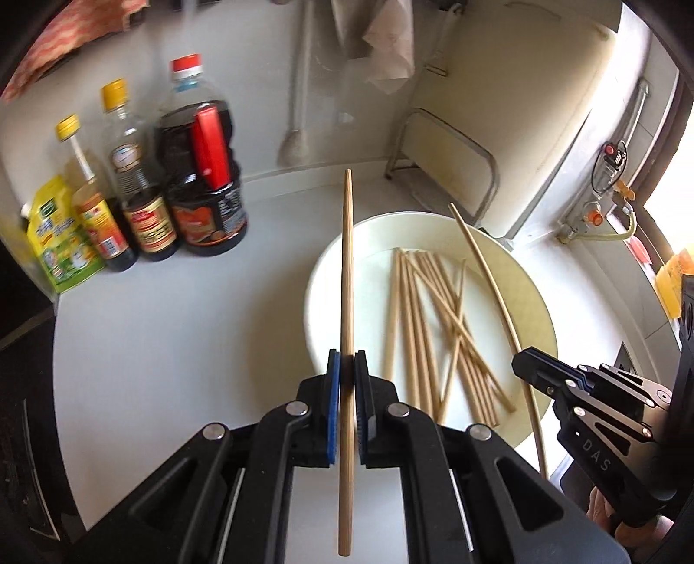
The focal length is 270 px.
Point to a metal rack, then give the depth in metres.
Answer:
(446,161), 0.357 metres

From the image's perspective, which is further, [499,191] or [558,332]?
[558,332]

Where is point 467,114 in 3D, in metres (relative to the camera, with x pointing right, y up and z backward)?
(0.175, 0.253, -0.292)

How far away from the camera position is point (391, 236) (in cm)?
32.9

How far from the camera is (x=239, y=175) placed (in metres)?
0.29

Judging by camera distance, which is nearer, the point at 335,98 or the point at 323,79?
the point at 323,79

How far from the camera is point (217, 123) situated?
206 millimetres

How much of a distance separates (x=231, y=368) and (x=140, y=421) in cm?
13.3

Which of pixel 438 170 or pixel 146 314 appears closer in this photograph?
pixel 146 314

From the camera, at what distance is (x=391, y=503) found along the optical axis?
0.20 meters

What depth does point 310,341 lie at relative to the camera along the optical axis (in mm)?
204

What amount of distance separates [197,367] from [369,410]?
0.25 meters

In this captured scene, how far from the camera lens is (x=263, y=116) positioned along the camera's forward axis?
30.7cm

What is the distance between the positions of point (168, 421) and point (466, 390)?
32.3 centimetres

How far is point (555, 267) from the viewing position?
0.44m

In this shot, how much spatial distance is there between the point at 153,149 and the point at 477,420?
457 millimetres

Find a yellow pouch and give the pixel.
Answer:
[56,243]

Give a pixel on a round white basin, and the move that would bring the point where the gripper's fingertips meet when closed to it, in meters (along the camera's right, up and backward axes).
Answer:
(321,278), offset (-0.023, 0.046, -0.118)

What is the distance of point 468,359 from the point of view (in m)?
0.27

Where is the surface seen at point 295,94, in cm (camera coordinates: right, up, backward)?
(-7.2, 27.8, -29.8)
